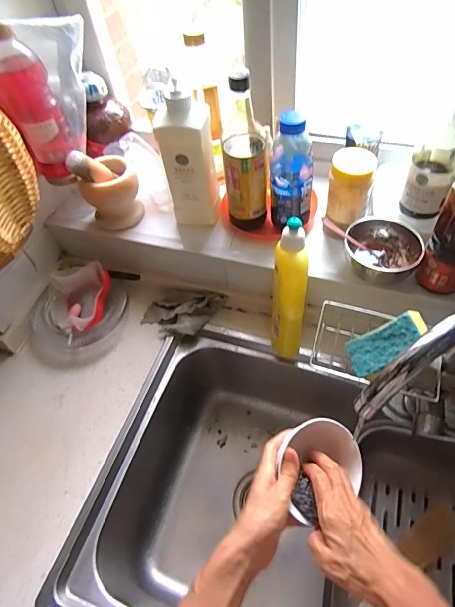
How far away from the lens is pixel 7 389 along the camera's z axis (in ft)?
2.379

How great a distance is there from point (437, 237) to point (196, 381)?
0.514 metres

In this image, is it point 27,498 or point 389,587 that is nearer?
point 389,587

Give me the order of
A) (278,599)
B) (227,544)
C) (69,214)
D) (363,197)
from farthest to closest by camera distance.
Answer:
(69,214)
(278,599)
(363,197)
(227,544)

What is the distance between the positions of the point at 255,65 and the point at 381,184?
310 millimetres

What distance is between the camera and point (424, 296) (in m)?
0.603

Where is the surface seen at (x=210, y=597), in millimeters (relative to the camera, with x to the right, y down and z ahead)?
(-15, 273, 397)

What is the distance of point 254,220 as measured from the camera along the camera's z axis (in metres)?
0.715

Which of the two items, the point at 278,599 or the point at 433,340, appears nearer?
the point at 433,340

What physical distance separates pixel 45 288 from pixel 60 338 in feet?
0.371

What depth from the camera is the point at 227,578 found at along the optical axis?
406 mm

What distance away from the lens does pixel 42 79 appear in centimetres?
59.3

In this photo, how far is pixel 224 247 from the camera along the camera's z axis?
0.698 meters

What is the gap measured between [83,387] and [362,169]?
597mm

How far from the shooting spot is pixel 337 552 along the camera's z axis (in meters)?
0.420

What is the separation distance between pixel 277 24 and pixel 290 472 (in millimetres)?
638

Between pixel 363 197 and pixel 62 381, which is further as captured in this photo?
pixel 62 381

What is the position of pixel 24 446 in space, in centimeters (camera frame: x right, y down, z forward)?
(-32.7, 22.6, 67.3)

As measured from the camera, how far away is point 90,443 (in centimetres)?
66.2

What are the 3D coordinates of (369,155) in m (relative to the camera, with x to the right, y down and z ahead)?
(0.224, -0.233, 0.588)

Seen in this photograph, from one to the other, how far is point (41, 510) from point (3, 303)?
1.147 ft

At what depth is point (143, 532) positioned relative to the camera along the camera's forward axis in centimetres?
73.7

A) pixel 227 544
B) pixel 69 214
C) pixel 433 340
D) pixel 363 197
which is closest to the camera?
pixel 433 340
